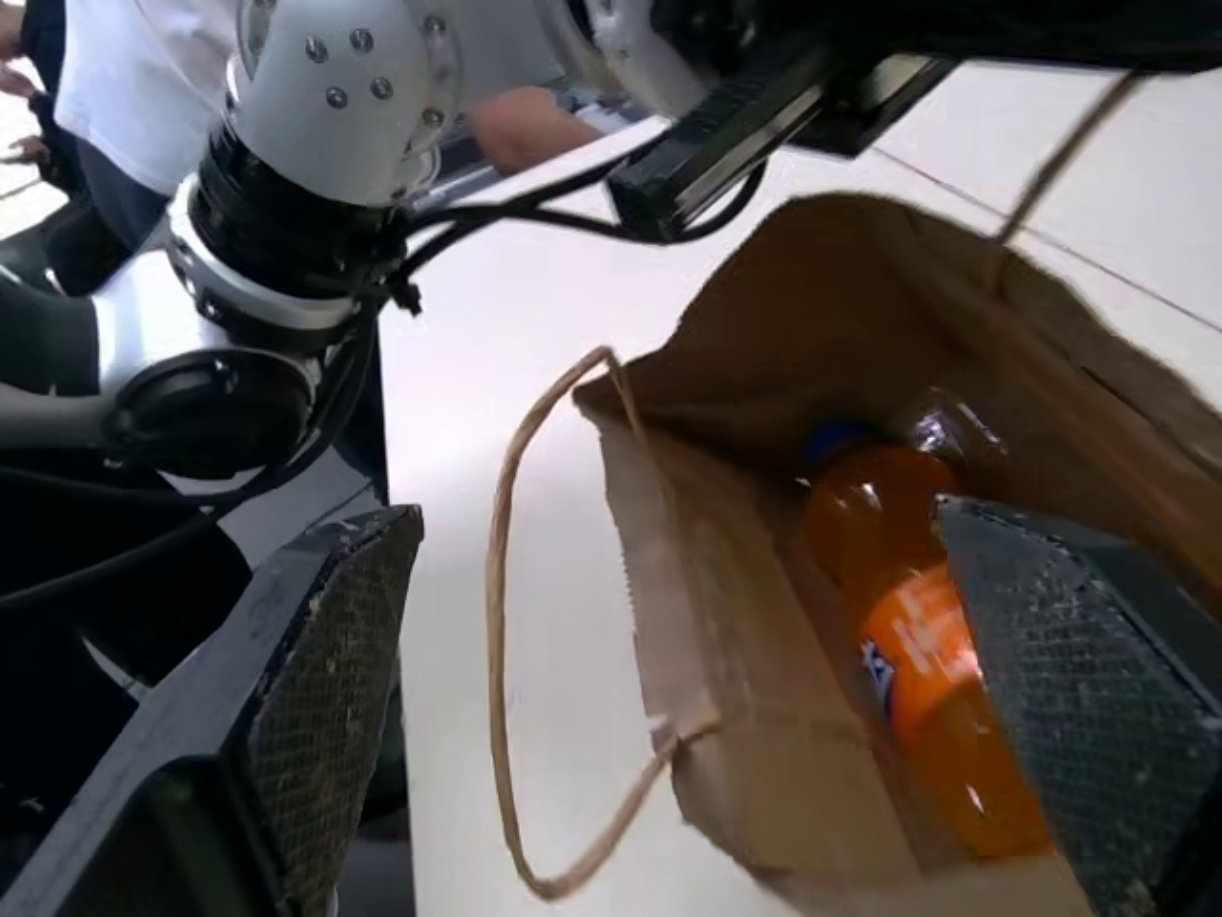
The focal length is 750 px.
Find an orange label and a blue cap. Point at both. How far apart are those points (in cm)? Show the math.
Orange label: at (919, 654), depth ≈ 21.1 cm
Blue cap: at (833, 434), depth ≈ 29.5 cm
Difference across the image ≈ 6.4 cm
Depth difference = 29.5 - 21.1 = 8.4 cm
Total distance = √(difference across the image² + depth difference²) = √(6.4² + 8.4²) = 10.6 cm
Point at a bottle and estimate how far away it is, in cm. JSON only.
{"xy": [875, 488], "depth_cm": 26.3}
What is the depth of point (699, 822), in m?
0.158
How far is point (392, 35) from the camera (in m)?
0.187
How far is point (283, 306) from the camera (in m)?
0.249
